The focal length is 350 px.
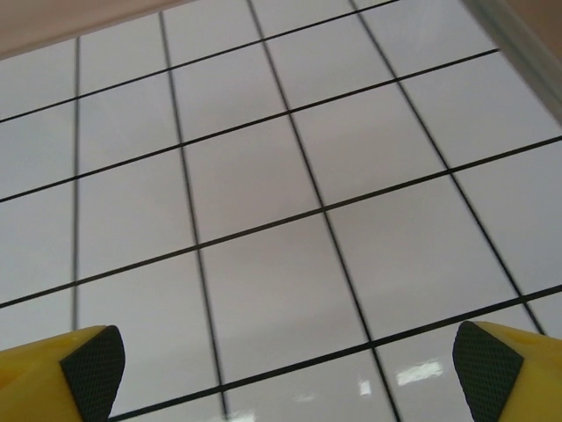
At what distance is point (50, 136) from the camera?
33.5 centimetres

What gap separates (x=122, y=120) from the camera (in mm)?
331

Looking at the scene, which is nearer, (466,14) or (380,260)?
(380,260)

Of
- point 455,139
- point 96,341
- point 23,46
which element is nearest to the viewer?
point 96,341

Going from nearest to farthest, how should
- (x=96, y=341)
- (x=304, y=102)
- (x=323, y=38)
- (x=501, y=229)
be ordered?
(x=96, y=341) → (x=501, y=229) → (x=304, y=102) → (x=323, y=38)

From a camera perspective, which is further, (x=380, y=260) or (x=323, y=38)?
(x=323, y=38)

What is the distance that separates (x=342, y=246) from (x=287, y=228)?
0.043 meters

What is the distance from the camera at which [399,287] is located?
232mm

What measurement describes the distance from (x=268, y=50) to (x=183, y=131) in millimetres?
119

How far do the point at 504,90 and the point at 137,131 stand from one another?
12.77 inches

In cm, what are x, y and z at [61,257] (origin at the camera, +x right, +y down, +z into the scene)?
(-17.6, 3.4, 27.7)

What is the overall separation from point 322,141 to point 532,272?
17.6cm

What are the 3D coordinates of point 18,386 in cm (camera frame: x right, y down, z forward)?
(-4.7, 3.1, 6.2)

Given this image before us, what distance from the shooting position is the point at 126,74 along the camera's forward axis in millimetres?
358

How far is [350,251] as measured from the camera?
247 mm

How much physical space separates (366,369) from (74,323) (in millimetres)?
209

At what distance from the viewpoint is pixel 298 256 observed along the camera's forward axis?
251 millimetres

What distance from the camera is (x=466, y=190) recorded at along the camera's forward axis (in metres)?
0.255

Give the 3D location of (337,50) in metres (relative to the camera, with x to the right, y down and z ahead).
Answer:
(0.055, -0.158, 0.332)

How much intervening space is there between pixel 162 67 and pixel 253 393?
31.6cm

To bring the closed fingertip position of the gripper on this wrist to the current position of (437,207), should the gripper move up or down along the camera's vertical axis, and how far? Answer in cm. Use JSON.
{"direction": "up", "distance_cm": 3.9}

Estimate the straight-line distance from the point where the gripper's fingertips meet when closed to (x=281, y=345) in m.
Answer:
0.144

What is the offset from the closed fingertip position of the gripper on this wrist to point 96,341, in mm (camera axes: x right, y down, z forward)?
(-46, -4, -11)

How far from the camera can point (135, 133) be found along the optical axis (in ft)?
1.056

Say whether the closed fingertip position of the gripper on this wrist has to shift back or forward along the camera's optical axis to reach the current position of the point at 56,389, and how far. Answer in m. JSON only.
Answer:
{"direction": "back", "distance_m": 0.025}

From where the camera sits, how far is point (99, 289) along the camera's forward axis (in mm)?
261

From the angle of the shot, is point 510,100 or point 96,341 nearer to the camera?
point 96,341
